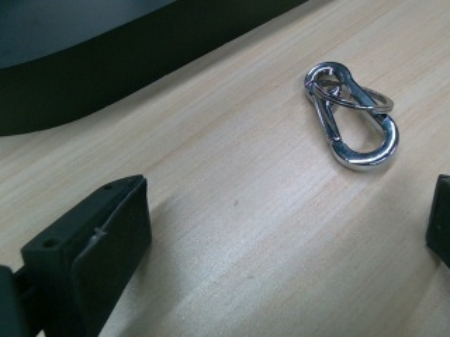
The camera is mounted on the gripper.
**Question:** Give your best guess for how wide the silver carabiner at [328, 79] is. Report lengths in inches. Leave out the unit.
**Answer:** 1.1

